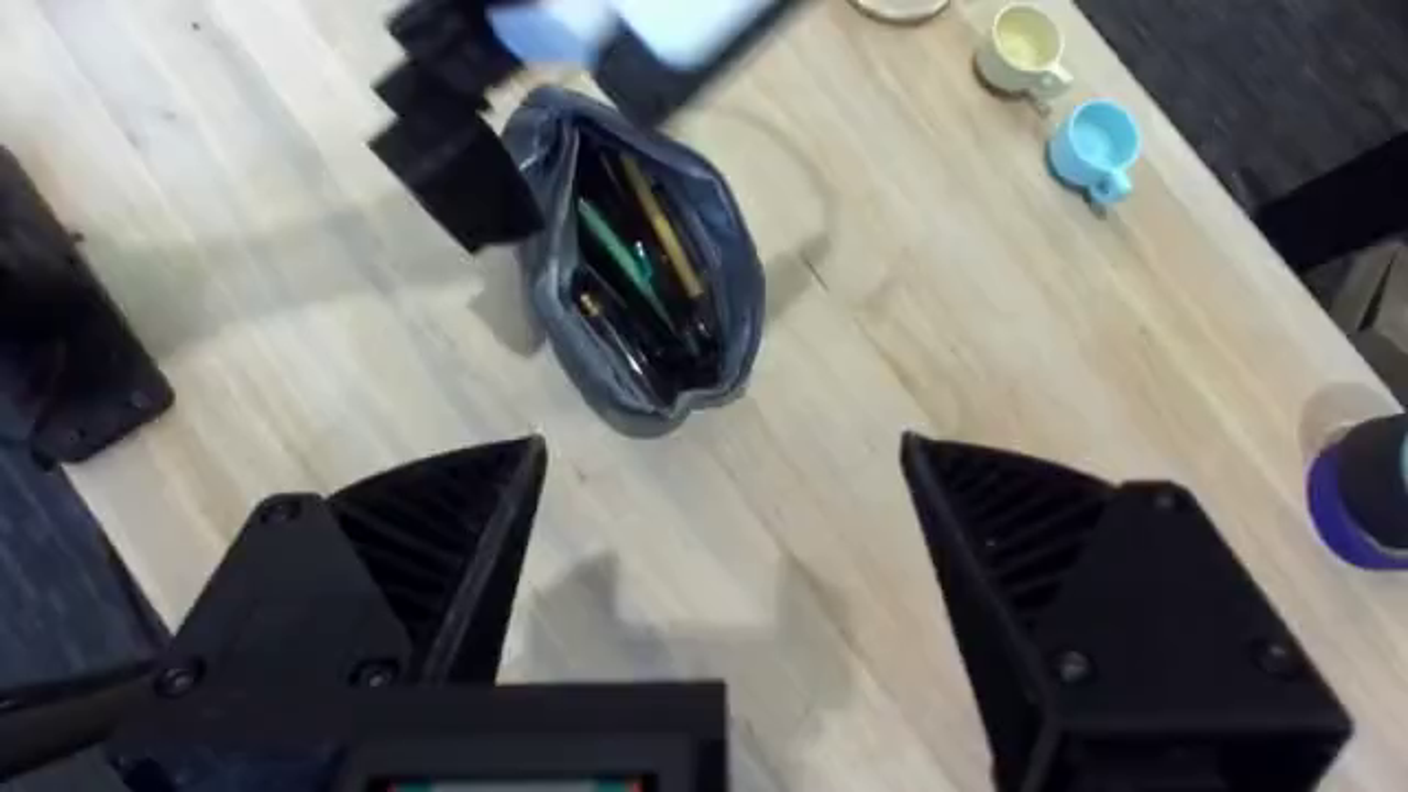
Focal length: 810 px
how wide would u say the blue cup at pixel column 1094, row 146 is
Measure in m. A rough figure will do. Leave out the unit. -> 0.06
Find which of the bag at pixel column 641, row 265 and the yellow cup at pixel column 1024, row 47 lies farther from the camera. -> yellow cup
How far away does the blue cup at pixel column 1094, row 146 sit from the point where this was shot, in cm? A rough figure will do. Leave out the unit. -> 59
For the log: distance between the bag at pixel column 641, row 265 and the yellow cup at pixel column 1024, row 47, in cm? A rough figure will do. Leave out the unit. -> 34
